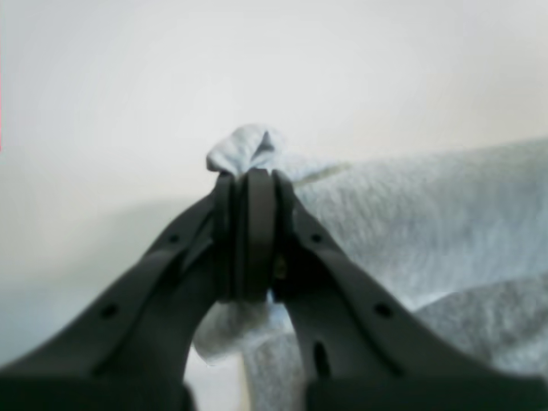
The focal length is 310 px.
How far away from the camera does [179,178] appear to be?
226 mm

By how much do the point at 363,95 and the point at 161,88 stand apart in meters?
0.153

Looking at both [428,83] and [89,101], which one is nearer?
[428,83]

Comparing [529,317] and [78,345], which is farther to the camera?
[529,317]

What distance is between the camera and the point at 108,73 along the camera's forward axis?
25.5 centimetres

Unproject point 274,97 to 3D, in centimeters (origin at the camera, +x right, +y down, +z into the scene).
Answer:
(0.0, -7.6, 22.1)

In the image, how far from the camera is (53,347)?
5.0 cm

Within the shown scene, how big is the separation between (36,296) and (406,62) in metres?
0.326

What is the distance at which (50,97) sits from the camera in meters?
0.267

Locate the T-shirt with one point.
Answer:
(448, 228)

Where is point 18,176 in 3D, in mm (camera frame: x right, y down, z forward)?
(-232, -27, 263)

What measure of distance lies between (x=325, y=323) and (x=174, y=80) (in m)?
0.228

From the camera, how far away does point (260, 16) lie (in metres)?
0.233

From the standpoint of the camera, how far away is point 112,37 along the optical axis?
0.260m

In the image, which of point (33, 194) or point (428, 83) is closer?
point (428, 83)

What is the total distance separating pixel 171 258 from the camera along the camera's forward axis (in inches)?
2.87

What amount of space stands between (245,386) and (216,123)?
0.592 ft

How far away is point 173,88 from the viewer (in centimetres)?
23.9
